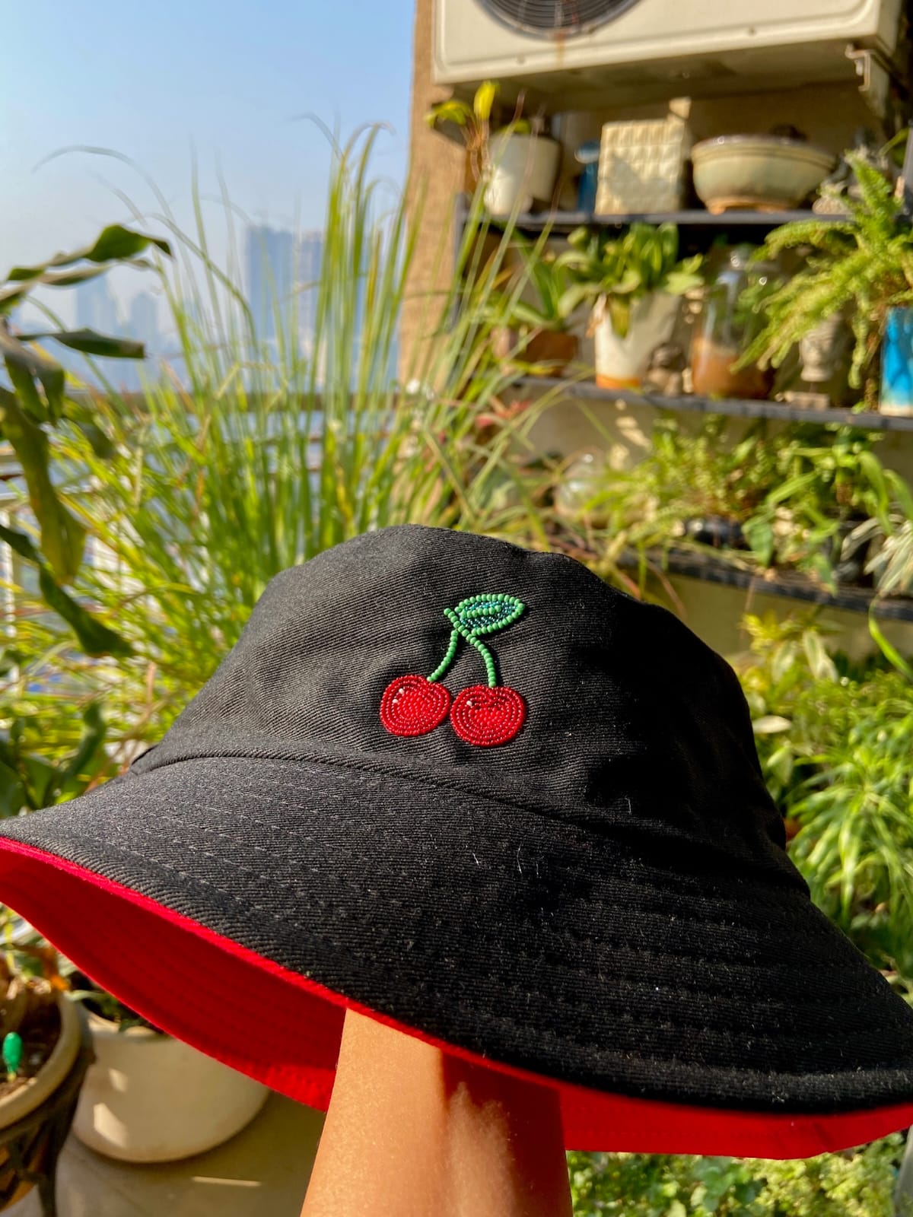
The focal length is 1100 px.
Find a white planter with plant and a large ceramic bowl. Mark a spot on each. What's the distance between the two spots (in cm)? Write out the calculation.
White planter with plant: pixel (156, 1093), depth ≈ 126.9 cm
Large ceramic bowl: pixel (758, 172), depth ≈ 166.5 cm
Gap across the image ≈ 145.7 cm
Depth gap = 166.5 - 126.9 = 39.6 cm
Straight-line distance = √(gap across the image² + depth gap²) = √(145.7² + 39.6²) = 151.0 cm
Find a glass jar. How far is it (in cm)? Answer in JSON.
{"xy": [732, 328], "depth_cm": 178.5}
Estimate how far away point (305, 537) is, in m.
1.32
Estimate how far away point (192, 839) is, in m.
0.69
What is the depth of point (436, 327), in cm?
142.0
